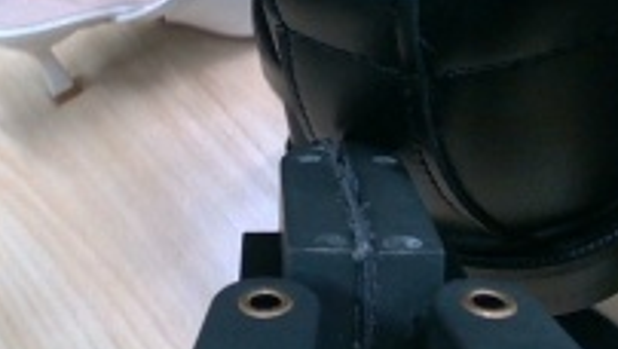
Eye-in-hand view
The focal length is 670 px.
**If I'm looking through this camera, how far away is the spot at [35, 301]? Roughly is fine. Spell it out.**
Two hundred ninety-three millimetres

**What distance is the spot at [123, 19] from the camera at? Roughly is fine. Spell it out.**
Three hundred twenty-five millimetres

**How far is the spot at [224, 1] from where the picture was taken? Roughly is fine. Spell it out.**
Three hundred thirty-seven millimetres

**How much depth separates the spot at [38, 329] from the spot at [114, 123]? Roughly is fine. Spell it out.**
Sixty-four millimetres

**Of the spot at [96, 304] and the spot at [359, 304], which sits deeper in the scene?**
The spot at [96, 304]

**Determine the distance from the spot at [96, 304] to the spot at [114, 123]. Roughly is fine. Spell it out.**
One hundred four millimetres

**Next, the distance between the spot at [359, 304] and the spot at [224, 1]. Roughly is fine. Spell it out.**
Two hundred eighty-one millimetres

